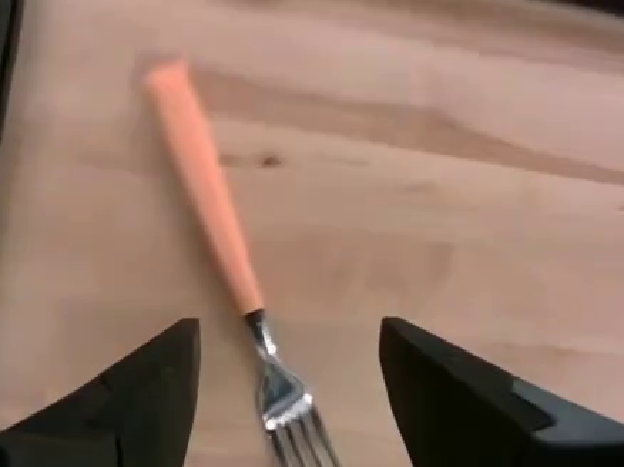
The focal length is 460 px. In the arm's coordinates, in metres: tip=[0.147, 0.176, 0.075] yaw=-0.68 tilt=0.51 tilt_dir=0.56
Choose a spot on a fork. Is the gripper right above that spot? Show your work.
Fork: at (289, 417)
Going straight down, the gripper lands at: (240, 331)
Offset right in the picture ≈ 0.022 m
Offset up in the picture ≈ -0.038 m
Picture right, in the arm's axes = (cos(yaw), sin(yaw)) = (cos(-0.68), sin(-0.68)) = (0.778, -0.629)
Picture up, in the arm's axes = (-sin(yaw), cos(yaw)) = (0.629, 0.778)
Move = offset right · picture right + offset up · picture up = 0.022 · (0.778, -0.629) + (-0.038) · (0.629, 0.778) = (-0.007, -0.043) m
Goal = tip + move = (0.147, 0.176) + (-0.007, -0.043) = (0.140, 0.133) m
Distance to move = √((-0.007)² + (-0.043)²) = 0.044 m
Lined up (within 0.02 m)? 0.044 ≥ 0.02, so no
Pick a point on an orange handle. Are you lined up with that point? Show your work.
Orange handle: at (188, 134)
Going straight down, the gripper lands at: (240, 331)
Offset right in the picture ≈ -0.024 m
Offset up in the picture ≈ 0.087 m
Picture right, in the arm's axes = (cos(yaw), sin(yaw)) = (cos(-0.68), sin(-0.68)) = (0.778, -0.629)
Picture up, in the arm's axes = (-sin(yaw), cos(yaw)) = (0.629, 0.778)
Move = offset right · picture right + offset up · picture up = -0.024 · (0.778, -0.629) + 0.087 · (0.629, 0.778) = (0.036, 0.083) m
Goal = tip + move = (0.147, 0.176) + (0.036, 0.083) = (0.183, 0.259) m
Distance to move = √(0.036² + 0.083²) = 0.090 m
Lined up (within 0.02 m)? 0.090 ≥ 0.02, so no
